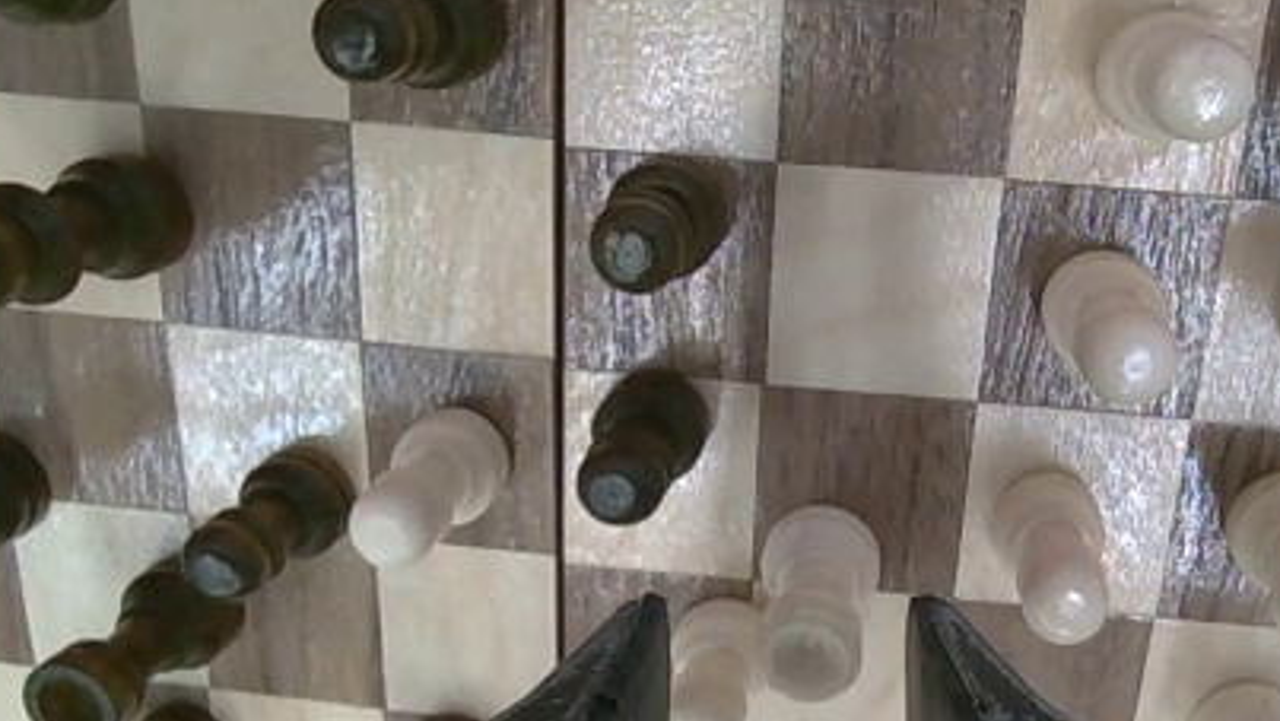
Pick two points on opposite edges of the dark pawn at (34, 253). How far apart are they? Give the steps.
Physical size ~ 1.4 cm
Edges: (16, 185), (47, 302)
Size in pixels = sqrt((47 - 16)**2 + (302 - 185)**2) = 121 px
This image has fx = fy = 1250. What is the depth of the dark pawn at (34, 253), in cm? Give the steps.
Depth = focal length * physical size / size in pixels = 1250 * 1.4 / 121 = 14.5 cm
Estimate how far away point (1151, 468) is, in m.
0.17
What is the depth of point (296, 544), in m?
0.17
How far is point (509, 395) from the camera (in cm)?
17.8
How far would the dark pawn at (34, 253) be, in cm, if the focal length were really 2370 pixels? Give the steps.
Depth = focal length * physical size / size in pixels = 2370 * 1.4 / 121 = 27.4 cm
